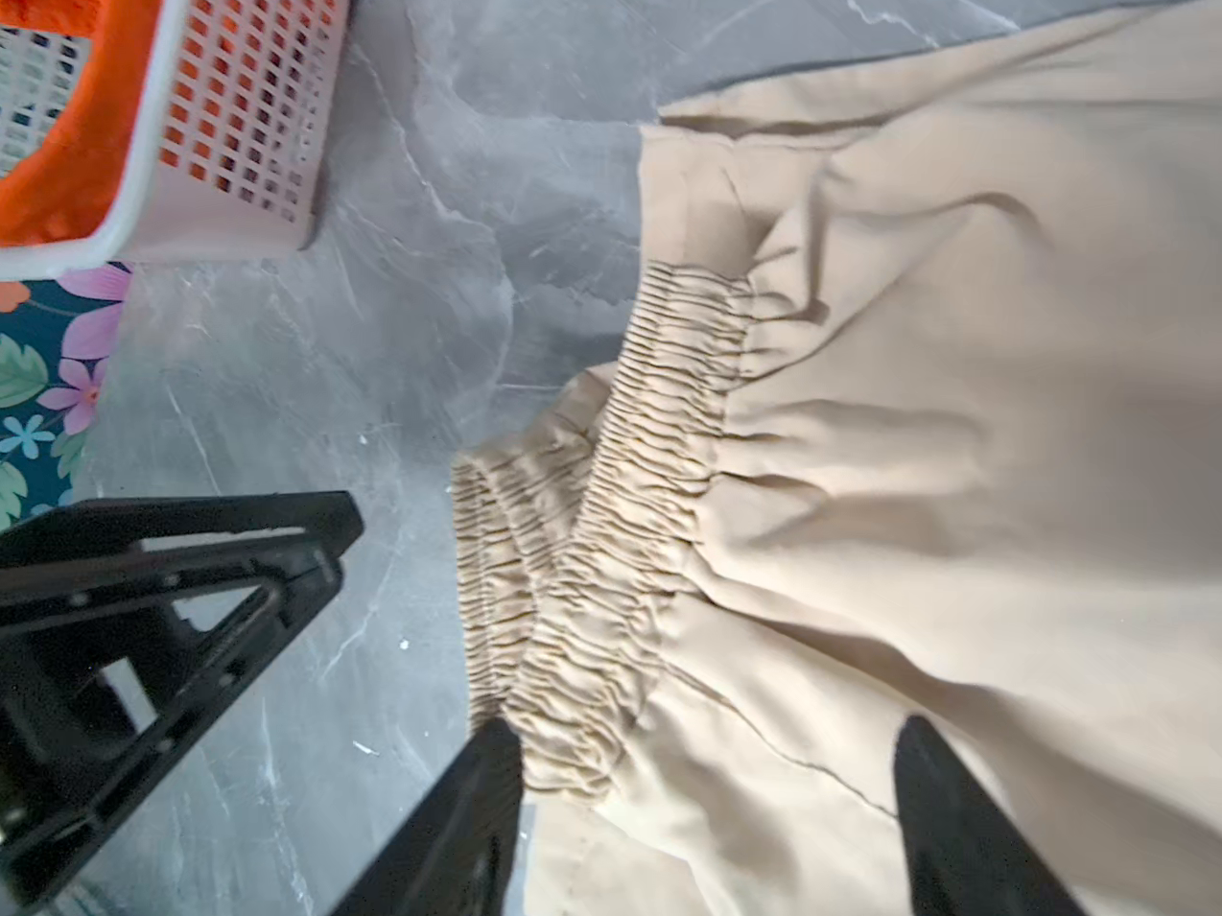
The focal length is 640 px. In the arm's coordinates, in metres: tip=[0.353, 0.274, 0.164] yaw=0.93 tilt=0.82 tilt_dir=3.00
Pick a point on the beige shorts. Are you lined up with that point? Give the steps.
Beige shorts: at (1074, 441)
Going straight down, the gripper lands at: (863, 643)
Error right in the picture: about 0.063 m
Error up in the picture: about 0.057 m
Picture right, in the arm's axes = (cos(yaw), sin(yaw)) = (cos(0.93), sin(0.93)) = (0.598, 0.802)
Picture up, in the arm's axes = (-sin(yaw), cos(yaw)) = (-0.802, 0.598)
Move = error right * picture right + error up * picture up = 0.063 * (0.598, 0.802) + 0.057 * (-0.802, 0.598) = (-0.008, 0.085) m
Target = tip + move = (0.353, 0.274) + (-0.008, 0.085) = (0.345, 0.359) m
Length of the move = sqrt((-0.008)^2 + 0.085^2) = 0.085 m
Lined up (within 0.02 m)? 0.085 >= 0.02, so no
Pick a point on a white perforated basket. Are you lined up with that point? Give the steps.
White perforated basket: at (218, 186)
Going straight down, the gripper lands at: (863, 643)
Error right in the picture: about -0.311 m
Error up in the picture: about 0.200 m
Picture right, in the arm's axes = (cos(yaw), sin(yaw)) = (cos(0.93), sin(0.93)) = (0.598, 0.802)
Picture up, in the arm's axes = (-sin(yaw), cos(yaw)) = (-0.802, 0.598)
Move = error right * picture right + error up * picture up = -0.311 * (0.598, 0.802) + 0.200 * (-0.802, 0.598) = (-0.346, -0.130) m
Target = tip + move = (0.353, 0.274) + (-0.346, -0.130) = (0.007, 0.144) m
Length of the move = sqrt((-0.346)^2 + (-0.130)^2) = 0.370 m
Lined up (within 0.02 m)? 0.370 >= 0.02, so no
